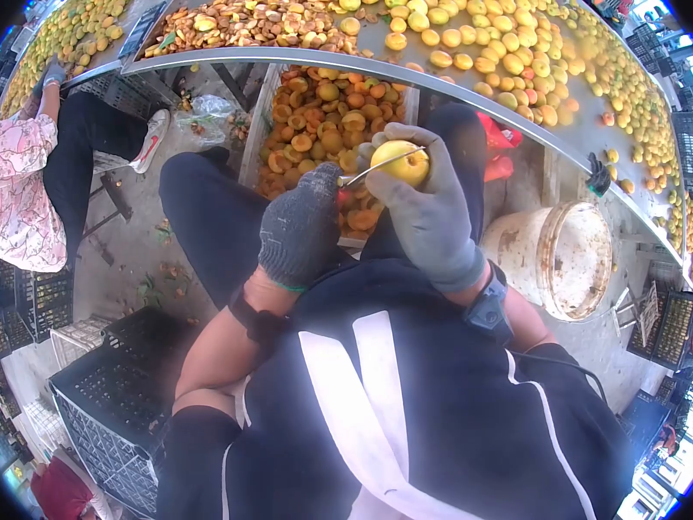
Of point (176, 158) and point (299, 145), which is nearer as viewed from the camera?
point (176, 158)

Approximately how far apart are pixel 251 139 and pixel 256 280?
0.367 m

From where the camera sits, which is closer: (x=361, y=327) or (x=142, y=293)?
(x=361, y=327)

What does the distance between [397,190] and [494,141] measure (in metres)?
0.668

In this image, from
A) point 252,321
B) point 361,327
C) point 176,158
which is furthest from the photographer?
point 176,158

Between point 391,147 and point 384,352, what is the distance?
6.70 inches

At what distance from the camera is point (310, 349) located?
205 mm

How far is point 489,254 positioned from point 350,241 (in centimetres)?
51.9

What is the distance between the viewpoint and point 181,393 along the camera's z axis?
0.243 metres

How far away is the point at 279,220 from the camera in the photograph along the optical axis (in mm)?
244

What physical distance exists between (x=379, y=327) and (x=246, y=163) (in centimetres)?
44.8

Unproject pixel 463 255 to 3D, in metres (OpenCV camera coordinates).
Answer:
(0.099, -0.004, 0.211)

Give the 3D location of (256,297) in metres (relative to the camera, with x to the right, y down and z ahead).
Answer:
(-0.093, 0.038, 0.264)

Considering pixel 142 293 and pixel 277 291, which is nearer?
pixel 277 291

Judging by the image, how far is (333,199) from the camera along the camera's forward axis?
229 millimetres

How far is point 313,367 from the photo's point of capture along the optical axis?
190mm

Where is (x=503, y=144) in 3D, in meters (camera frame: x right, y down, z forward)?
(0.473, -0.348, 0.646)

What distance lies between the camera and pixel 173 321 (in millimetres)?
730

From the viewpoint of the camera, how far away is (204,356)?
0.259m

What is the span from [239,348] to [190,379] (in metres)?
0.084

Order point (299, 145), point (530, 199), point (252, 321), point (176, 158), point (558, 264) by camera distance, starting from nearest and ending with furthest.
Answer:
point (252, 321) < point (176, 158) < point (299, 145) < point (558, 264) < point (530, 199)

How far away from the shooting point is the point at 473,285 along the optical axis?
0.222 metres

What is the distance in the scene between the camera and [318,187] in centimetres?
22.5
